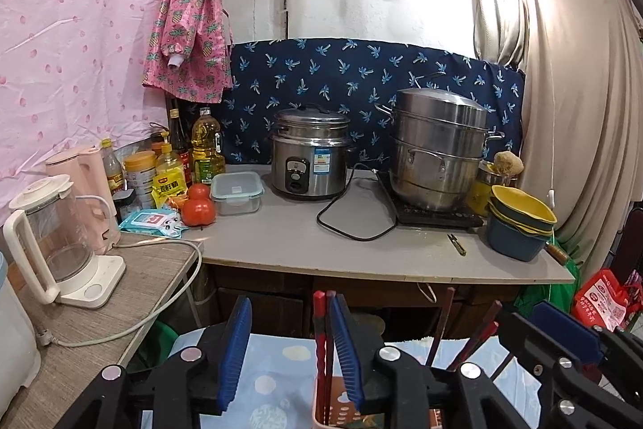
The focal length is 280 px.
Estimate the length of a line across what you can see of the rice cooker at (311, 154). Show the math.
True size: about 22.6 cm
Edges: (272, 153), (348, 155)
Size in the image = sqrt((348 - 272)^2 + (155 - 153)^2) = 76 px
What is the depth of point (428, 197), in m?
0.678
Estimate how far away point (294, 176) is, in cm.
78.2
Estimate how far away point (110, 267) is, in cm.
45.7
